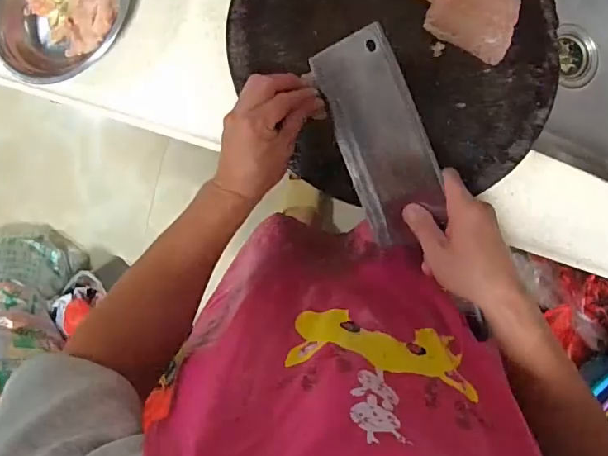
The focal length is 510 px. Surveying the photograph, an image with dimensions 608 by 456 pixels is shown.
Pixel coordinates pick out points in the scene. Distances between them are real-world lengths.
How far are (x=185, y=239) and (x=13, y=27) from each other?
1.257 feet

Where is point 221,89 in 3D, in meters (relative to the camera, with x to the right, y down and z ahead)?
(-0.097, -0.159, 0.569)

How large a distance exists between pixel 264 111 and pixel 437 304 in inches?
10.14

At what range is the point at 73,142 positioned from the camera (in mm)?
1476

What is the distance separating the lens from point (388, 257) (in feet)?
2.079

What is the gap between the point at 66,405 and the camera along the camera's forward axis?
0.308 metres

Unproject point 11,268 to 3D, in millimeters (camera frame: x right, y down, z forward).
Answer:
(-818, 120, 1250)

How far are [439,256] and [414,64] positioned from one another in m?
0.215

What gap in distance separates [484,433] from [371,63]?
326mm

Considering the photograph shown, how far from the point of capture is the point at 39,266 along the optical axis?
4.293 ft

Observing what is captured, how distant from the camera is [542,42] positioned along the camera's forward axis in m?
0.492

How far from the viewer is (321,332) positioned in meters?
0.409

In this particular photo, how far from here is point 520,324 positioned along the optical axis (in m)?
0.394

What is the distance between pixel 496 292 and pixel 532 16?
0.316 meters

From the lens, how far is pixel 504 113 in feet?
1.681

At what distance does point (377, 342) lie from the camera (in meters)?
0.400

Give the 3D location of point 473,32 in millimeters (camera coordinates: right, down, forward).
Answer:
(175, -203, 479)
